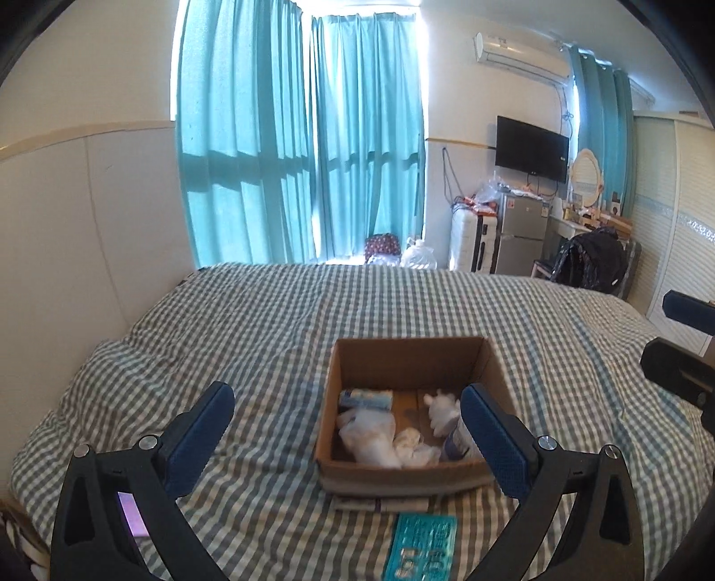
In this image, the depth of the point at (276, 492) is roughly 27 centimetres.
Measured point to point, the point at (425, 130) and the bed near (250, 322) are 206 centimetres apart.
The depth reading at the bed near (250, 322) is 56 centimetres.
